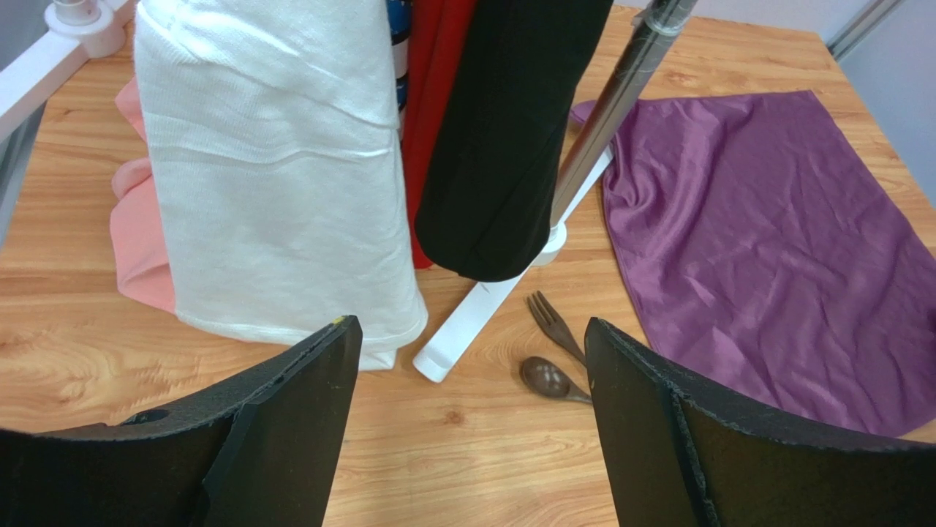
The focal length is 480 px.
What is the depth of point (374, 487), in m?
0.359
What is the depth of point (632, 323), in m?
0.479
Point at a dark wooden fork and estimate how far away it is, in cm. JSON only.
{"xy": [553, 326], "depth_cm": 45.2}
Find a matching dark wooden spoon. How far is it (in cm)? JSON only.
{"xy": [544, 378], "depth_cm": 41.0}
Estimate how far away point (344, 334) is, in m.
0.129
